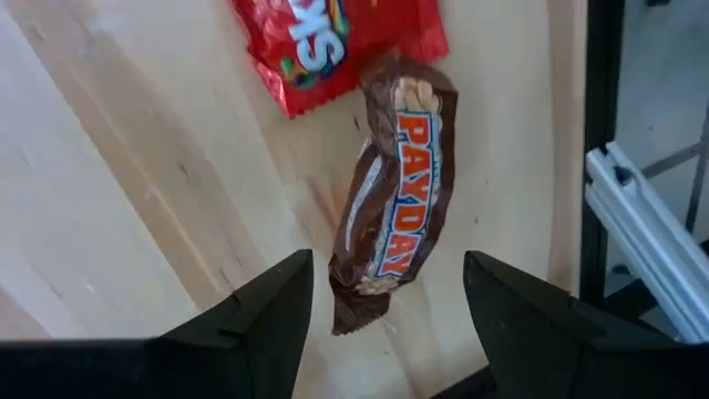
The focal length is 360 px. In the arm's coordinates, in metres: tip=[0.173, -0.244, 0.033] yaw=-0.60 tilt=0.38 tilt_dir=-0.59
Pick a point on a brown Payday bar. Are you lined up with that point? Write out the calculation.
Brown Payday bar: at (392, 221)
Where the gripper would land: (379, 253)
Gap right in the image ≈ 0.004 m
Gap up in the image ≈ 0.011 m
Image right, in the arm's axes = (cos(yaw), sin(yaw)) = (cos(-0.60), sin(-0.60)) = (0.825, -0.565)
Image up, in the arm's axes = (-sin(yaw), cos(yaw)) = (0.565, 0.825)
Move = gap right × image right + gap up × image up = 0.004 × (0.825, -0.565) + 0.011 × (0.565, 0.825) = (0.010, 0.007) m
Target = tip + move = (0.173, -0.244) + (0.010, 0.007) = (0.183, -0.237) m
Length of the move = √(0.010² + 0.007²) = 0.012 m
Lined up (within 0.02 m)? 0.012 < 0.02, so yes
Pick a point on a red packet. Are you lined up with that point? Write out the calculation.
Red packet: at (316, 38)
Where the gripper would land: (379, 253)
Gap right in the image ≈ -0.014 m
Gap up in the image ≈ 0.066 m
Image right, in the arm's axes = (cos(yaw), sin(yaw)) = (cos(-0.60), sin(-0.60)) = (0.825, -0.565)
Image up, in the arm's axes = (-sin(yaw), cos(yaw)) = (0.565, 0.825)
Move = gap right × image right + gap up × image up = -0.014 × (0.825, -0.565) + 0.066 × (0.565, 0.825) = (0.026, 0.062) m
Target = tip + move = (0.173, -0.244) + (0.026, 0.062) = (0.199, -0.182) m
Length of the move = √(0.026² + 0.062²) = 0.067 m
Lined up (within 0.02 m)? 0.067 ≥ 0.02, so no
